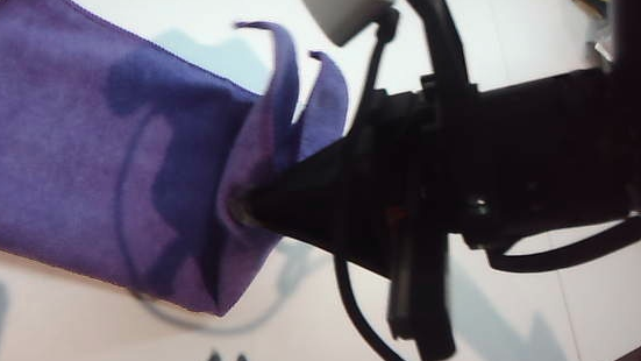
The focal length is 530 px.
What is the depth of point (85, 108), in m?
0.31
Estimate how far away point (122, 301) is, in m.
0.29
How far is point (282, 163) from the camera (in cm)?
24.3
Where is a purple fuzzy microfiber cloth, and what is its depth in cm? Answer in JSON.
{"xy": [88, 154], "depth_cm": 30.1}
